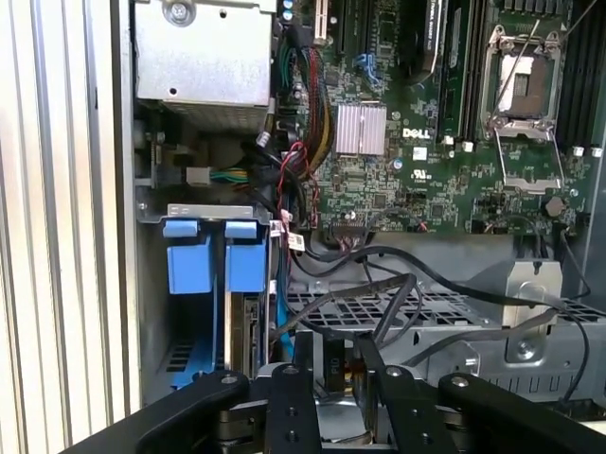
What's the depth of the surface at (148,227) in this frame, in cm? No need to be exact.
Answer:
Roughly 20 centimeters from the viewpoint.
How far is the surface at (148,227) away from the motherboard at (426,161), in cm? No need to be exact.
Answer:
Around 26 centimeters, point to point.
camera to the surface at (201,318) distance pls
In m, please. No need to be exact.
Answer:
0.33 meters or so.
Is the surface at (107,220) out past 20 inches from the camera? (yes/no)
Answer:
no
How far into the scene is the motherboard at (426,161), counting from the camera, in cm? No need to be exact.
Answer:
It's about 35 centimeters away.
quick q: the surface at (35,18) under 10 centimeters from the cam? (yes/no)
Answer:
no
